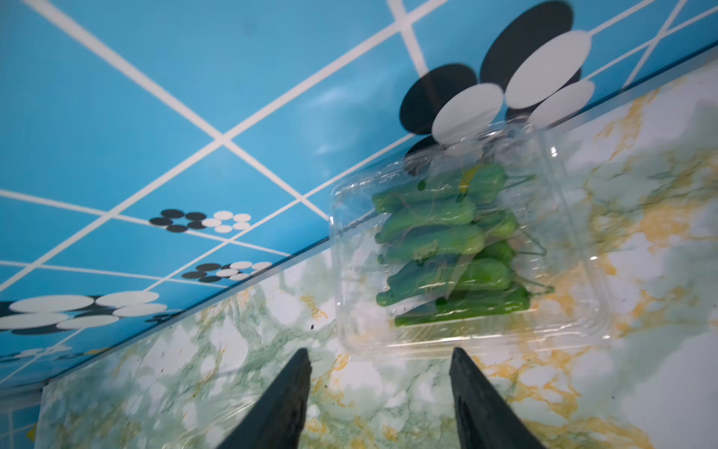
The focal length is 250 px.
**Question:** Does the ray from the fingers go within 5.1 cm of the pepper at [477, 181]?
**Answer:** no

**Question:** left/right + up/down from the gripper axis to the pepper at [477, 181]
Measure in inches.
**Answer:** right by 3.1 in, up by 1.1 in

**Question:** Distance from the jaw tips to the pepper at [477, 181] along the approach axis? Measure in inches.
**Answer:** ~4.6 in

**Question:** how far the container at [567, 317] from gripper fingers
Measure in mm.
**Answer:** ~166 mm

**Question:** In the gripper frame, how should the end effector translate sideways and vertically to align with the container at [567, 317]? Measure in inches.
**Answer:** right by 5.5 in, down by 2.0 in

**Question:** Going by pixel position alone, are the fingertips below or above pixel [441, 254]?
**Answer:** below

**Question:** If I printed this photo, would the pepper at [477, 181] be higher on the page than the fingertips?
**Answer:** yes

